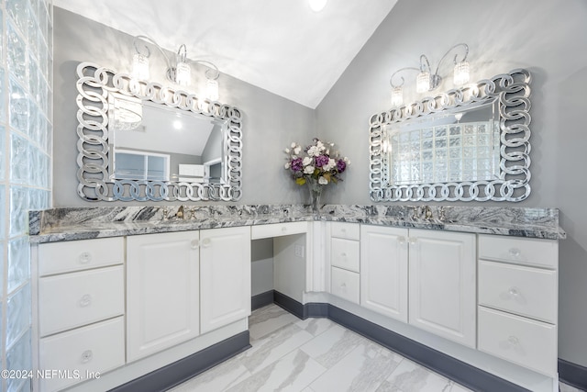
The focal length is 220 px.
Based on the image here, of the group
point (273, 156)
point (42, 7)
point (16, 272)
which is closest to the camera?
point (16, 272)

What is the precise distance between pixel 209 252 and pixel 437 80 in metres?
2.19

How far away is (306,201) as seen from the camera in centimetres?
267

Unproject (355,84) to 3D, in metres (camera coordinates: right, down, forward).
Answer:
(0.66, -1.20, 2.33)

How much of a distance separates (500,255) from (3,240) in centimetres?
214

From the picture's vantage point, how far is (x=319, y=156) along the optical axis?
2305 mm

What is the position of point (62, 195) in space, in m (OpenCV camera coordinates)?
(-1.40, -0.01, 1.33)

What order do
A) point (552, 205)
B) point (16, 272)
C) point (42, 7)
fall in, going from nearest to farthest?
point (16, 272)
point (42, 7)
point (552, 205)

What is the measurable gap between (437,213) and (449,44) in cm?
134

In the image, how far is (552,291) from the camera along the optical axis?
1.05 meters

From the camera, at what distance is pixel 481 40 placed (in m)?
1.59

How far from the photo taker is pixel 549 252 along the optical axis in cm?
106

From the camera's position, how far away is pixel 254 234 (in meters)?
1.66

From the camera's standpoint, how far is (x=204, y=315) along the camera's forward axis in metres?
1.39

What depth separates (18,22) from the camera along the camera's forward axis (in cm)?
85

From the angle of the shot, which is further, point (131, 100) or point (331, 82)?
point (331, 82)

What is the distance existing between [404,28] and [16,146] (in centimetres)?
271

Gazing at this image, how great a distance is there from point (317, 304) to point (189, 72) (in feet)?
7.44

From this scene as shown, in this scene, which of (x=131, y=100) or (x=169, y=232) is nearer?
(x=169, y=232)

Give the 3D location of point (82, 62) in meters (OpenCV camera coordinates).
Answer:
(-1.33, -0.84, 1.37)

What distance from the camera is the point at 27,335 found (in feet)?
2.92

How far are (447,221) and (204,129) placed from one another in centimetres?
201

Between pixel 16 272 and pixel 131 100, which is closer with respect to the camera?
pixel 16 272
